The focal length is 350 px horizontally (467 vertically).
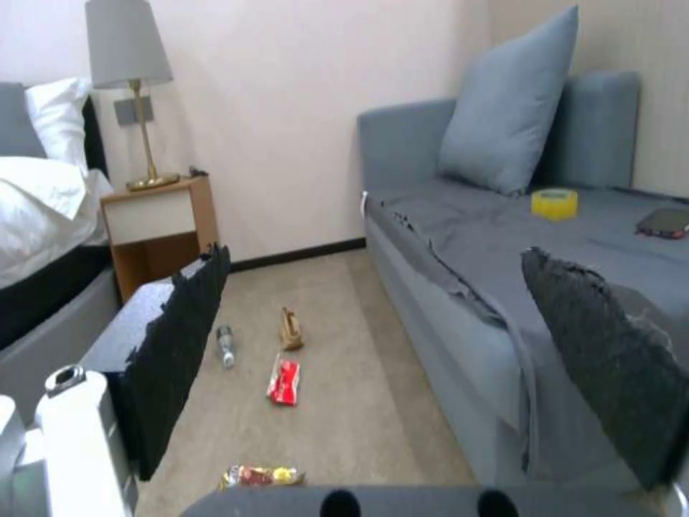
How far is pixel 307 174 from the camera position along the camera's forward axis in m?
1.94

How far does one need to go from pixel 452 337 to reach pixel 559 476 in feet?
0.79

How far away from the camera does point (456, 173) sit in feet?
5.22

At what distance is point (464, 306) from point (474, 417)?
0.18 metres

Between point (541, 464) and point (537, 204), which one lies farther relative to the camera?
point (537, 204)

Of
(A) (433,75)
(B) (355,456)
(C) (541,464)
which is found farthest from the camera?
(A) (433,75)

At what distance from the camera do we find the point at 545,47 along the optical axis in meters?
1.20

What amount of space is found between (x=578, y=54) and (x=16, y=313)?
207.7 centimetres

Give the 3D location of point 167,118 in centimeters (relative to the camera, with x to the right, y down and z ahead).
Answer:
(-92.4, -55.2, 180.2)

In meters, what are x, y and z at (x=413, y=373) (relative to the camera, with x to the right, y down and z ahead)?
(0.205, 0.257, 1.054)

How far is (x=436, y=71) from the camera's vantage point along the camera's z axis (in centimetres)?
191.5

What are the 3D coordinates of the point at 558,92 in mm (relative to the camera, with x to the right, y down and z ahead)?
(730, -430, 1189)

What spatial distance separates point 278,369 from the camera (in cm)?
113.4

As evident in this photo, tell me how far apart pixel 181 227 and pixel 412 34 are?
139.0cm

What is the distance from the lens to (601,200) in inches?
41.08

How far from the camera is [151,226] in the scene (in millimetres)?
1565

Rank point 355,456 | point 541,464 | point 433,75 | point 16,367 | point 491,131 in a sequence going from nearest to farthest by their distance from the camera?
point 541,464 < point 355,456 < point 16,367 < point 491,131 < point 433,75

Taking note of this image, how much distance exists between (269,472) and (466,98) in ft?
4.65

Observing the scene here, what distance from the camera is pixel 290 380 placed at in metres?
1.07

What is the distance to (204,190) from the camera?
1.75 meters

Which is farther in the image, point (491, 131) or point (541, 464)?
point (491, 131)

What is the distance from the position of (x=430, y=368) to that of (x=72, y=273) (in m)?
1.36

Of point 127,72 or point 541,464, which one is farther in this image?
point 127,72
